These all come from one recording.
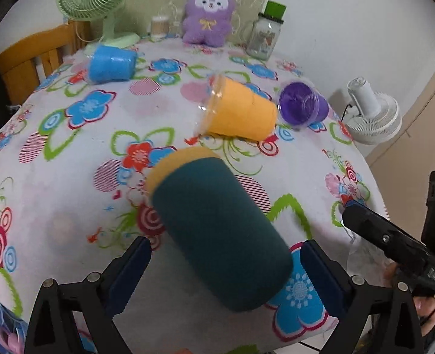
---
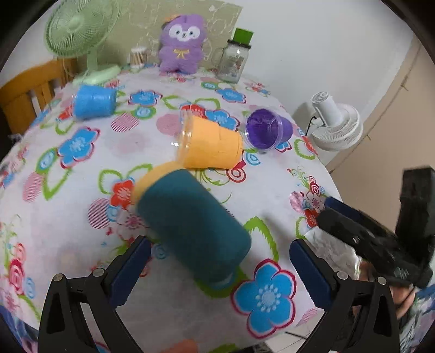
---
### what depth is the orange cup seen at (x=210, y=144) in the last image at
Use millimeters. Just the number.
181

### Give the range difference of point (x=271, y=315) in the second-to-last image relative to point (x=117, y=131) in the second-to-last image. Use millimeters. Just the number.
-79

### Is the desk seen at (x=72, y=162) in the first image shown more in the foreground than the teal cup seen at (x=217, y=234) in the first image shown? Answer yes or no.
No

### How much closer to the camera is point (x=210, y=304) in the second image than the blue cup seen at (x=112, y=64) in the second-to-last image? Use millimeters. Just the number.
82

